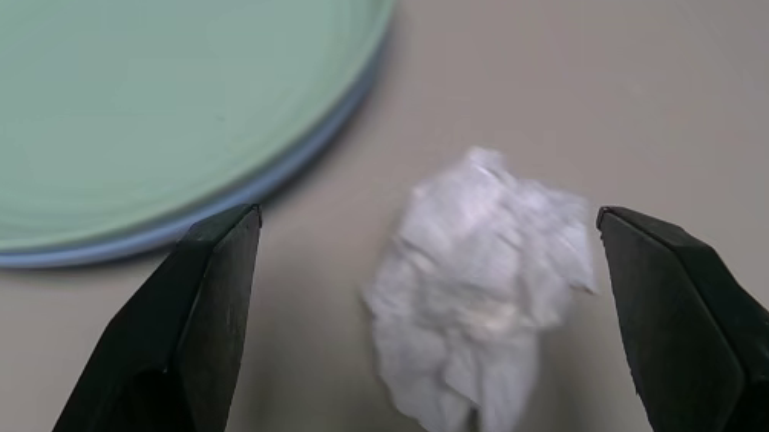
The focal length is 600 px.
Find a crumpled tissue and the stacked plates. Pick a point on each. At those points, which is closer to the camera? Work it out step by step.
Crumpled tissue: pixel (487, 299), depth ≈ 14.6 cm
Stacked plates: pixel (114, 63), depth ≈ 20.7 cm
Comparison: 14.6 < 20.7
Closer: crumpled tissue
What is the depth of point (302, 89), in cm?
19.4
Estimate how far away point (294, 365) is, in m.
0.156
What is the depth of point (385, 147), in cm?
19.7
